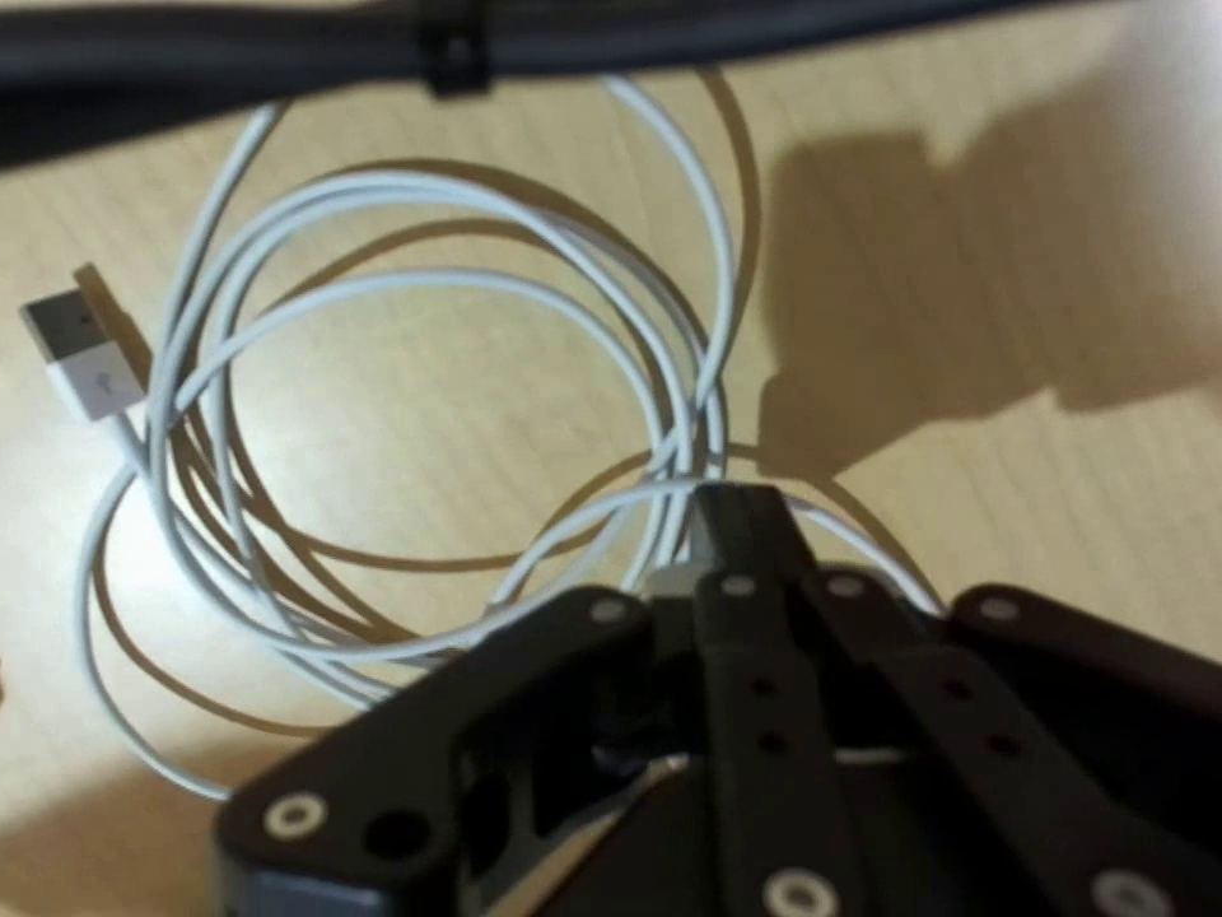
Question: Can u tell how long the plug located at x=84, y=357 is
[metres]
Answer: 0.026 metres

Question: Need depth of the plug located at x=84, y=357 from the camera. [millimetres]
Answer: 186 millimetres

